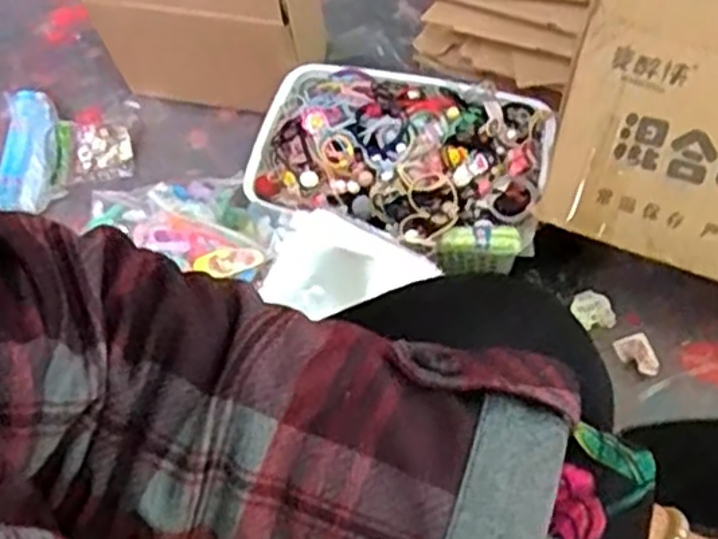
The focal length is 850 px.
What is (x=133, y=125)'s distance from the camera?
1.034m

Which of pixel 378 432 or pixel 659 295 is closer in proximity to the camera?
pixel 378 432

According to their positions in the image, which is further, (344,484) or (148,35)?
(148,35)

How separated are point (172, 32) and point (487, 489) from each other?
764 millimetres

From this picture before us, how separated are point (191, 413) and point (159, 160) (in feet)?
2.609

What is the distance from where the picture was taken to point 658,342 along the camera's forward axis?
83.4 cm

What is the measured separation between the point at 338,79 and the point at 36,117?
1.301 feet

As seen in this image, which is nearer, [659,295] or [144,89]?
[659,295]

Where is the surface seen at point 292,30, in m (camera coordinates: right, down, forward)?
(-0.068, -0.247, 0.875)

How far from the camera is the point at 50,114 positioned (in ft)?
3.448

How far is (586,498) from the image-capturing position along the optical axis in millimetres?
263

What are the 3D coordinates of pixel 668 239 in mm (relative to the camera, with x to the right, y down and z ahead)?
(274, -26, 731)

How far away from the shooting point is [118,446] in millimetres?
283

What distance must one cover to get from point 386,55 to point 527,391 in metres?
0.797

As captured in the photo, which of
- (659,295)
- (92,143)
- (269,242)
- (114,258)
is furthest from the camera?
(92,143)

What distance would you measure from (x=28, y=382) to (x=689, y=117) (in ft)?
2.058

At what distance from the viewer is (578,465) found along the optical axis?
27.3cm

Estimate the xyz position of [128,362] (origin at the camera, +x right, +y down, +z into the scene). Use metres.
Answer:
(-0.075, 0.030, 0.283)

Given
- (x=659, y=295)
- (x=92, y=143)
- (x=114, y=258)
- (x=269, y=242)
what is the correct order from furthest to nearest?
(x=92, y=143)
(x=659, y=295)
(x=269, y=242)
(x=114, y=258)

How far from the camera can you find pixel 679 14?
2.343 feet

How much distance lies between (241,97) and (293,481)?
76.1cm

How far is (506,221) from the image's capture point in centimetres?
79.3

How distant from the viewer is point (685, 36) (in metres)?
0.716
